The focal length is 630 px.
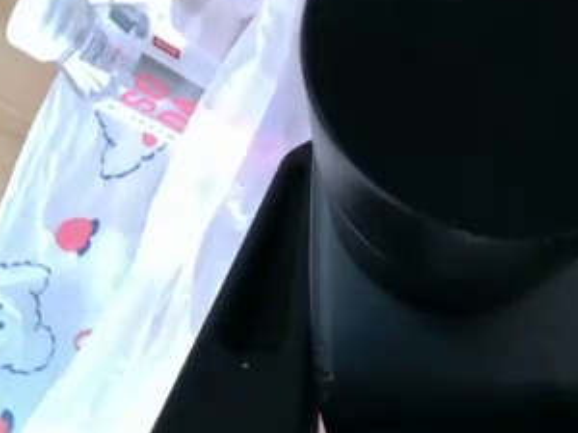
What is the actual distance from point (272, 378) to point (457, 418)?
0.078ft

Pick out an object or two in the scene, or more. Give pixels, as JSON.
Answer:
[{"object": "bag", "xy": [120, 253]}]

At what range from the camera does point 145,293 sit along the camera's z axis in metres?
0.315

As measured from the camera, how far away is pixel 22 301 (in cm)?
41.9

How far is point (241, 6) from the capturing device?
362 mm

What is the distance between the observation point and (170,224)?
12.89 inches

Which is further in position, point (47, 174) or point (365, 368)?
point (47, 174)

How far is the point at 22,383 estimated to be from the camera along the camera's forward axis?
41.2 centimetres

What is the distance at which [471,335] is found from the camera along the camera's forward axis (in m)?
0.076

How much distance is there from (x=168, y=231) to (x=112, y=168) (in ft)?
0.396

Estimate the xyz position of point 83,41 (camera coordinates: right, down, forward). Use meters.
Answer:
(-0.097, -0.084, 0.309)

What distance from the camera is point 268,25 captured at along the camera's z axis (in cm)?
32.9

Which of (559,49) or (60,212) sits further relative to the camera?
(60,212)

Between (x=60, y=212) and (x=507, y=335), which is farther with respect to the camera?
(x=60, y=212)

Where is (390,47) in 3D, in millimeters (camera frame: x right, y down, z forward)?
(8, -14, 51)

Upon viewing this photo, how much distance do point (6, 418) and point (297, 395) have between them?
0.380 m

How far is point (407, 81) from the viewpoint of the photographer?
50 millimetres
